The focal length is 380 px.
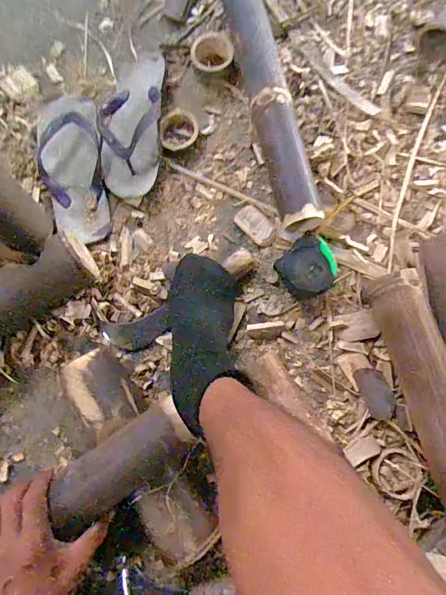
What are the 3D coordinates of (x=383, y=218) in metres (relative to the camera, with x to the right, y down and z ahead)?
(0.244, -0.120, 0.582)

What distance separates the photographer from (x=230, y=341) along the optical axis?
54.8 centimetres

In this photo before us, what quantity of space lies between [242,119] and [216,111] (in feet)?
0.143

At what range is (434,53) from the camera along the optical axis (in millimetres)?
614

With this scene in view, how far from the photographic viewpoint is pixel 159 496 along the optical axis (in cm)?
48.5

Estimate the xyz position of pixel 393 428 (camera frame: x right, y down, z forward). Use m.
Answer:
(0.227, 0.175, 0.511)

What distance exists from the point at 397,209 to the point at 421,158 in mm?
104

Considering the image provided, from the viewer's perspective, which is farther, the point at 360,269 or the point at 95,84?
the point at 95,84

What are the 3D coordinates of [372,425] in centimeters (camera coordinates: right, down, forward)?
(20.1, 17.2, 51.7)

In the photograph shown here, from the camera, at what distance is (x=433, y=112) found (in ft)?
2.012

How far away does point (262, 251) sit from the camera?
0.571 m

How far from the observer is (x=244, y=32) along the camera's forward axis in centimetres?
59.4

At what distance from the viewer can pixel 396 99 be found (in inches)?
24.18

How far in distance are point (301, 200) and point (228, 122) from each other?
0.204 metres

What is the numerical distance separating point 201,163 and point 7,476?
0.535 m

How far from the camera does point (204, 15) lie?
649mm

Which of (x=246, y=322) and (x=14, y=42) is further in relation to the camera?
(x=14, y=42)

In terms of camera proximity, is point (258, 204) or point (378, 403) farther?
point (258, 204)

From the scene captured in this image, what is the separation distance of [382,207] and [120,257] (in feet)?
1.327

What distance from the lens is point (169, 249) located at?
1.904 feet

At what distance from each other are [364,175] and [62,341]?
20.33 inches
